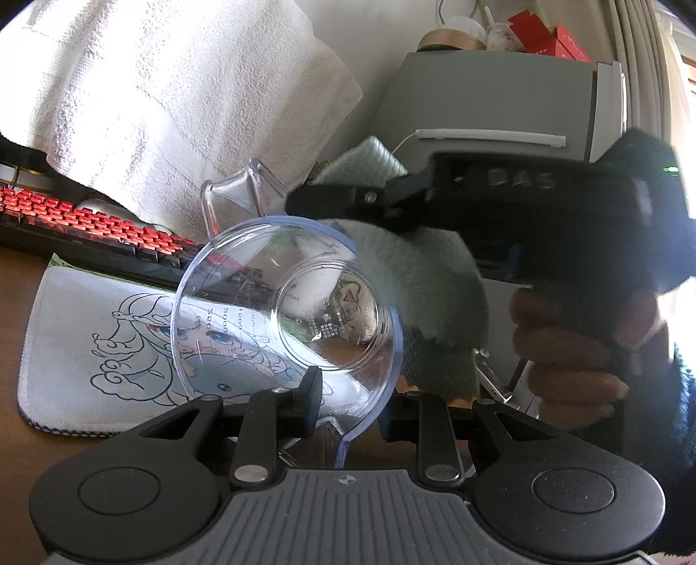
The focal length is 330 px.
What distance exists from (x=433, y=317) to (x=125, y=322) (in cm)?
16.4

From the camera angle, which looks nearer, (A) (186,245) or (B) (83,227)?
(B) (83,227)

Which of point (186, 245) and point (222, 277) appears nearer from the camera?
point (222, 277)

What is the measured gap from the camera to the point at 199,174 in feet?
1.271

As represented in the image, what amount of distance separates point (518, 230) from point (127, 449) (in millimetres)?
132

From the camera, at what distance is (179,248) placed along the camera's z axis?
0.311 meters

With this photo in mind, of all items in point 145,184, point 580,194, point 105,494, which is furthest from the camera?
point 145,184

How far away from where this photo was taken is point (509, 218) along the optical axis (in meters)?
0.094

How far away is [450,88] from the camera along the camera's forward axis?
1.803 ft

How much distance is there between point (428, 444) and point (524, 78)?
695mm

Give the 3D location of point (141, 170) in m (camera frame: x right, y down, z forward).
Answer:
(-0.246, -0.156, 0.301)

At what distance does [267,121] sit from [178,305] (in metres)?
0.400

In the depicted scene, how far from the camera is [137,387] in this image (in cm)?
10.6

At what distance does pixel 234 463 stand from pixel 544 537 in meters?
0.063

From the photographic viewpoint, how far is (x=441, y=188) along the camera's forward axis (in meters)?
0.093

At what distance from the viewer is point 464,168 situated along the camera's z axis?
0.298 feet

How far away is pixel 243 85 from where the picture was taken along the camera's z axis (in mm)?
362

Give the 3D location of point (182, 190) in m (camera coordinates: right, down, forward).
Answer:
(-0.226, -0.152, 0.378)

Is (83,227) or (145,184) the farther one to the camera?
(145,184)

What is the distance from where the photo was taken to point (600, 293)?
4.21 inches

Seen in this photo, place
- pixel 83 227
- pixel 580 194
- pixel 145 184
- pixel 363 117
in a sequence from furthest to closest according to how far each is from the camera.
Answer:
1. pixel 363 117
2. pixel 145 184
3. pixel 83 227
4. pixel 580 194

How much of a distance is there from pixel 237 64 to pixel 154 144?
0.545 ft

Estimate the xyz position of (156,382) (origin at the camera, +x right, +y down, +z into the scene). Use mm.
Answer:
(-83, 34, 118)
